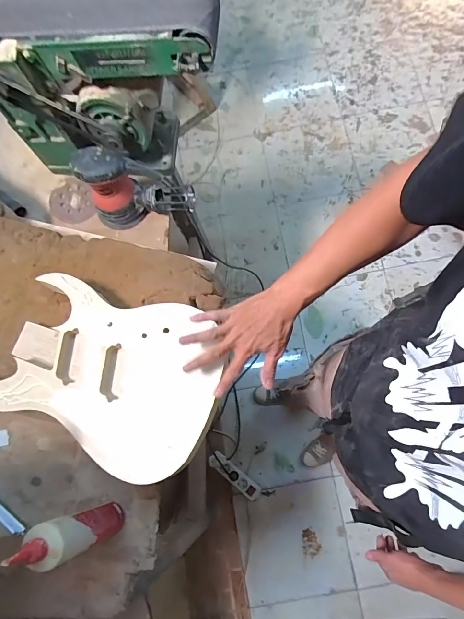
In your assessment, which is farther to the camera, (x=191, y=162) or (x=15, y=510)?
(x=191, y=162)

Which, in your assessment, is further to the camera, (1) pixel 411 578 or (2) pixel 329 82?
(2) pixel 329 82

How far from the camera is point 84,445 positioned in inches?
21.32

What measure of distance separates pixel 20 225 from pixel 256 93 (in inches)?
60.53

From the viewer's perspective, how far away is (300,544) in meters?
1.13

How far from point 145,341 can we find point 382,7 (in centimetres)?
229.7

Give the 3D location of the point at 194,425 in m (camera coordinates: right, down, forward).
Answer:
(-0.059, 0.192, 0.536)

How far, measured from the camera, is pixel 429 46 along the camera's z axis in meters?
1.88

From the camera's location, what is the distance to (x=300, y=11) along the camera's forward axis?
2.02 metres

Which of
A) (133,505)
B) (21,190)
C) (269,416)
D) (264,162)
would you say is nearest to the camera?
(133,505)

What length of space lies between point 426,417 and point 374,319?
119.9 cm

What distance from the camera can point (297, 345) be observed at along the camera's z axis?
138.5 centimetres

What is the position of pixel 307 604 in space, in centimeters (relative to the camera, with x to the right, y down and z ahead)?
(26.8, 106.5, 105.9)

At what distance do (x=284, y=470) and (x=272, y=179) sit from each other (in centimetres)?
128.2

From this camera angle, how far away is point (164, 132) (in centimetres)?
90.9

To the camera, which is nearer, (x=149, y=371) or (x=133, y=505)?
(x=149, y=371)

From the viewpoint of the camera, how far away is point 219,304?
2.106 ft

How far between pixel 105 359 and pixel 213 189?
1268mm

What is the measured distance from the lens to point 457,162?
0.930ft

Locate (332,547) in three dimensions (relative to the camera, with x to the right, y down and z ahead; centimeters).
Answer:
(36.9, 88.3, 111.3)

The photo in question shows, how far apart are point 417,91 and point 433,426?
2024 mm

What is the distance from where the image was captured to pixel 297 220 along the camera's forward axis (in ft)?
5.37

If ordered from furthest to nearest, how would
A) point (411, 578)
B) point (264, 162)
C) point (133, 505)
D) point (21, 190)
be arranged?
point (264, 162), point (21, 190), point (133, 505), point (411, 578)
